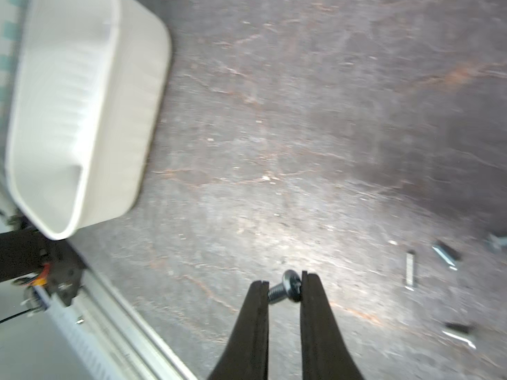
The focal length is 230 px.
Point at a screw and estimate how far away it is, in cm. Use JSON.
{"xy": [287, 289], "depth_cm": 9.1}
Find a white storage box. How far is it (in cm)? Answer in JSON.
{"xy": [94, 54], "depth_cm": 31.3}
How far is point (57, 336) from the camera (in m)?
0.353
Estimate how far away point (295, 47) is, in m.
0.202
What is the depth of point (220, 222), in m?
0.233
